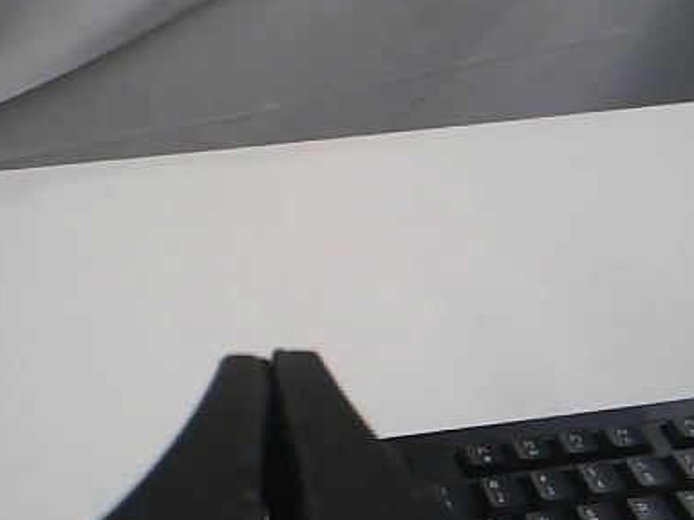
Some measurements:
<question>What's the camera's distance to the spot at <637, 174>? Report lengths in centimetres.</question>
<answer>roughly 59.0 cm</answer>
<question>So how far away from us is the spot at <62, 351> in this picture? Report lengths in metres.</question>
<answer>roughly 0.438 m</answer>
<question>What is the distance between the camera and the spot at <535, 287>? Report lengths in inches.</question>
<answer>roughly 19.3 in</answer>
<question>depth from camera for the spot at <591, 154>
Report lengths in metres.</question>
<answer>roughly 0.610 m</answer>
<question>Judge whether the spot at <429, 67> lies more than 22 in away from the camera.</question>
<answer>yes</answer>
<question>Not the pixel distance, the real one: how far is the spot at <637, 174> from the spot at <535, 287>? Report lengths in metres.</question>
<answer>roughly 0.147 m</answer>
